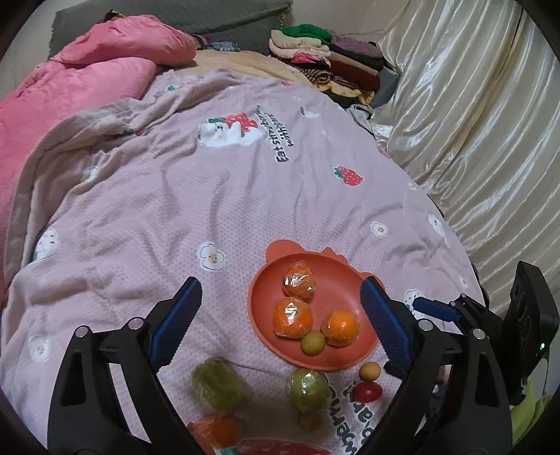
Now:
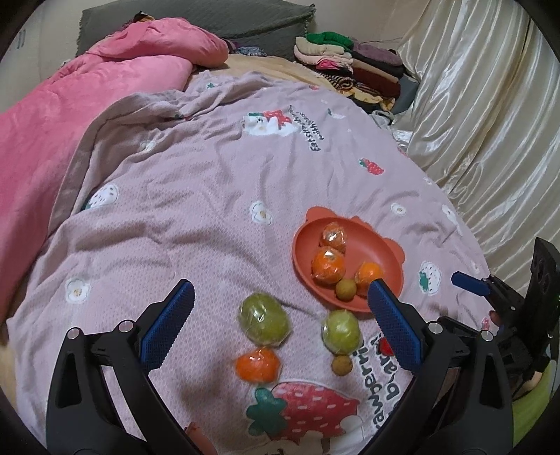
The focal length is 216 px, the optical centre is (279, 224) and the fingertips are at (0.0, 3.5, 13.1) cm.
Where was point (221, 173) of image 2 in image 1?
[164, 206]
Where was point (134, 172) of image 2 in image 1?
[76, 209]
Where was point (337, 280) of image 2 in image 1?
[303, 335]
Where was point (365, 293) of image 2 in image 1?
[336, 344]
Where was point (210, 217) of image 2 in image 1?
[148, 272]
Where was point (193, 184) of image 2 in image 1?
[134, 223]
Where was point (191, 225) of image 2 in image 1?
[131, 280]
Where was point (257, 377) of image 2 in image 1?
[215, 445]
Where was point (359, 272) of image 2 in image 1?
[329, 324]
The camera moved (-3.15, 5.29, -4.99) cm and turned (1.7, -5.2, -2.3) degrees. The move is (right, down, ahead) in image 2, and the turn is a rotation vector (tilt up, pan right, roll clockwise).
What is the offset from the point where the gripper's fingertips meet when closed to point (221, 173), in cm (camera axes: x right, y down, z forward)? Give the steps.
Match in image 1: (164, 206)
Lens distortion: large, but it has little effect on this depth
Without the rotation = (164, 206) rotated by (-1.7, 5.2, 2.3) degrees = (189, 209)
Disparity in y = 209 - 173 = 36 px
Pixels from centre = 209 - 224 = -15 px
Depth = (focal length * move down - pixels from centre * move ahead) / disparity = (216 * 5.29 - (-15) * (-4.99)) / 36 = (1142.64 - 74.85) / 36 = 1067.79 / 36 = 29.7 cm
Right of the camera ~ -8.4 cm
Down from the camera ~ -7.3 cm
Offset = (right, down, depth) - fingertips = (-8.4, -7.3, 29.7) - (0.0, 3.5, 13.1) = (-8.4, -10.8, 16.6) cm
Would the fingertips close on that exact spot? no
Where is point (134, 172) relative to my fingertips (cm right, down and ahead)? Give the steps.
Match in image 1: (76, 209)
Lens distortion: too large to triangulate
Depth by eye ~ 25.1 cm
Right of the camera ~ -20.7 cm
Down from the camera ~ -7.3 cm
Offset = (right, down, depth) - fingertips = (-20.7, -7.3, 25.1) - (0.0, 3.5, 13.1) = (-20.7, -10.8, 12.0) cm
Would the fingertips close on that exact spot? no
